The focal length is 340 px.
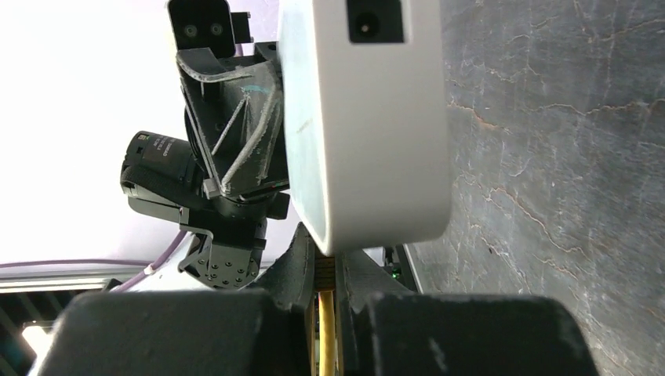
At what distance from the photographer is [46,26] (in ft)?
1.69

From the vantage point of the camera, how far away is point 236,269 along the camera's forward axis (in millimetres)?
314

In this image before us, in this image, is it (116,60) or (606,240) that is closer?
(606,240)

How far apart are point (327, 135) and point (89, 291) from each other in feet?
3.02

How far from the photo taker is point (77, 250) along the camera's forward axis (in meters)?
0.74

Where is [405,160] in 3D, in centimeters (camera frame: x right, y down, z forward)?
(1.4, -0.6, 6.6)

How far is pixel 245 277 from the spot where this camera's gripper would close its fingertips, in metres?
0.20

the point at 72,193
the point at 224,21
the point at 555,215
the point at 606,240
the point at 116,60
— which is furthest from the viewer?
the point at 72,193

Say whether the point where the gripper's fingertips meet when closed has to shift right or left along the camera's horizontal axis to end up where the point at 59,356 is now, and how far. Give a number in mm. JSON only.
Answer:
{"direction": "left", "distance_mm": 23}

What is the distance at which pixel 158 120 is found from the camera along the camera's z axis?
59.8 centimetres

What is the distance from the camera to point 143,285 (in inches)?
14.23

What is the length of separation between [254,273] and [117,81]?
0.45m

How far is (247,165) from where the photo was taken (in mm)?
170

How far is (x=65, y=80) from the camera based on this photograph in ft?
1.82

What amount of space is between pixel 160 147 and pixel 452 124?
8.96 inches

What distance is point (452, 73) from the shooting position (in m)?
0.24

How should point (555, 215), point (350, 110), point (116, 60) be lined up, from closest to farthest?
point (350, 110), point (555, 215), point (116, 60)

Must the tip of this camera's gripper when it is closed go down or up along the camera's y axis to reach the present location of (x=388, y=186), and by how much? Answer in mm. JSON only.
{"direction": "up", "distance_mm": 18}

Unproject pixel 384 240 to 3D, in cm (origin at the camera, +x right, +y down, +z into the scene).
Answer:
(1.1, 1.1, 7.2)

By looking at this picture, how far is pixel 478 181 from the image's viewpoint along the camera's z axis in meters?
0.21

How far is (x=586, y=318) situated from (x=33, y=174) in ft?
2.77

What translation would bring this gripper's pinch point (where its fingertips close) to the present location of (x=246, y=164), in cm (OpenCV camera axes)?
(-4.1, -3.0, 1.8)

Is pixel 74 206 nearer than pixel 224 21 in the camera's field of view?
No

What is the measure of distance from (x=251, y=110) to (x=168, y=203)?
0.553 feet

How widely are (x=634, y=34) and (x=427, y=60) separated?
84 millimetres

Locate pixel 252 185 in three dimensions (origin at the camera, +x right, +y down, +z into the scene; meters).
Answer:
(-0.043, -0.002, 0.186)

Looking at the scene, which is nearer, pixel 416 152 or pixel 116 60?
pixel 416 152
